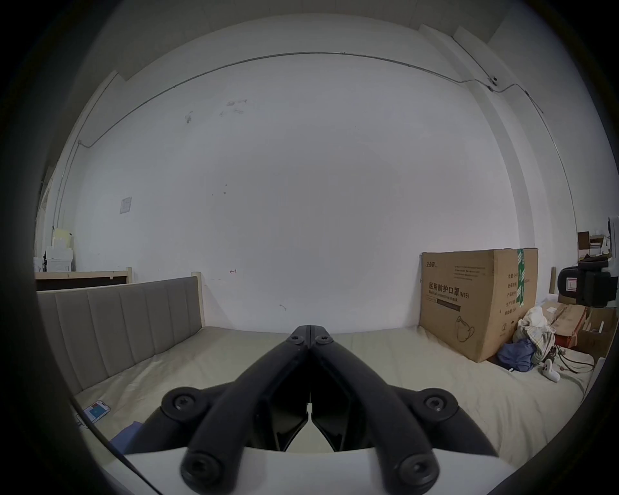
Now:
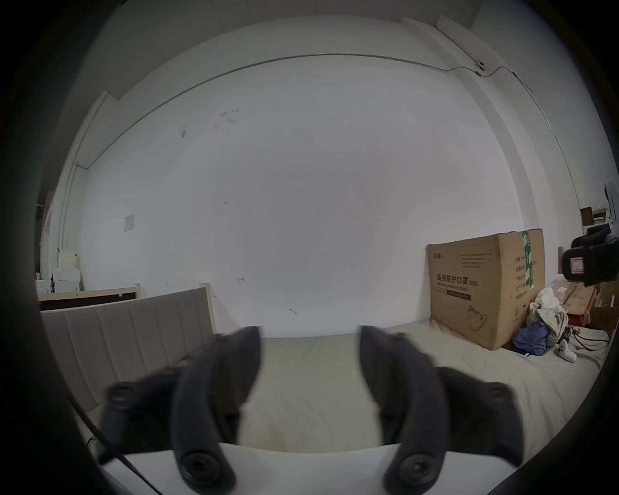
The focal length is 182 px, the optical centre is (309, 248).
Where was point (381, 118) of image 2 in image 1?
[388, 122]
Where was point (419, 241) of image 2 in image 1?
[414, 249]
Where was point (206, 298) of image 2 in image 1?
[197, 287]
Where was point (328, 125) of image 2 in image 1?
[335, 124]
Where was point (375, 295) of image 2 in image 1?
[366, 297]
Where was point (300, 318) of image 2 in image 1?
[289, 314]
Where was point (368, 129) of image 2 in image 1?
[375, 132]
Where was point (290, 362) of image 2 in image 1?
hidden
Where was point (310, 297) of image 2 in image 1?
[301, 295]
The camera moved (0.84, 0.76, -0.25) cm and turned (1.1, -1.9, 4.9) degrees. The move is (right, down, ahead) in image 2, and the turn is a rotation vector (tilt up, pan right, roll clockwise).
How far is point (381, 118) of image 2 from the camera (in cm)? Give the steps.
Match in image 1: (388, 122)
Lens distortion: too large to triangulate
Depth ≈ 115.3 cm
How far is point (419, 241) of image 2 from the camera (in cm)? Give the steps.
Match in image 1: (414, 249)
Lens distortion: too large to triangulate
Depth ≈ 108.0 cm
